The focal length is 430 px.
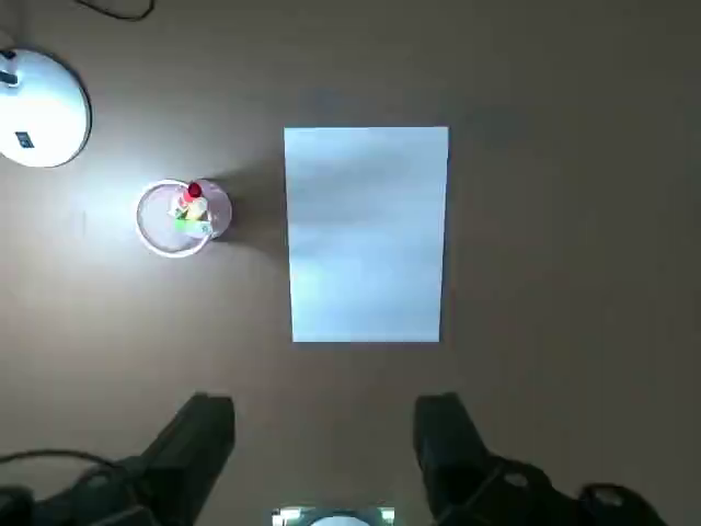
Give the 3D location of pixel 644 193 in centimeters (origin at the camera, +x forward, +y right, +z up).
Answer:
(56.5, 39.1, 10.0)

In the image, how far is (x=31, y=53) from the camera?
50.8 centimetres

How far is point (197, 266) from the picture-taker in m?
0.588

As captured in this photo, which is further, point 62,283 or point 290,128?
point 62,283

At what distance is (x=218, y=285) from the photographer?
1.953ft

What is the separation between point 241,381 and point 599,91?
629 millimetres

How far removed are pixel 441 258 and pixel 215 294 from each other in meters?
0.322

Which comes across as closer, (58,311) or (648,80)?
(648,80)

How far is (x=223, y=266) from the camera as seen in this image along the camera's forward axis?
1.931ft

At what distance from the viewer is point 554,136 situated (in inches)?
21.55

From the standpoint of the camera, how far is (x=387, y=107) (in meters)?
0.539

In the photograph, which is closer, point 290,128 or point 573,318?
point 290,128

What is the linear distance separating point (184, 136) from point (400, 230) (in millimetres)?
308

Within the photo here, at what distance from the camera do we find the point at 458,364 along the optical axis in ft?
2.055

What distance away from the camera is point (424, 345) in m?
0.619

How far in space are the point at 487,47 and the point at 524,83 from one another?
0.064m

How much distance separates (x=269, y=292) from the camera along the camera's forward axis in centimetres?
59.8

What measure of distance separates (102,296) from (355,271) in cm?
36.1

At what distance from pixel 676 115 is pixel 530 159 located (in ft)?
0.625

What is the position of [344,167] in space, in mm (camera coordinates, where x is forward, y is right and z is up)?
(556, -12, 132)

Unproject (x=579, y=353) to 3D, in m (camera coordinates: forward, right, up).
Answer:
(0.622, 0.334, -0.127)
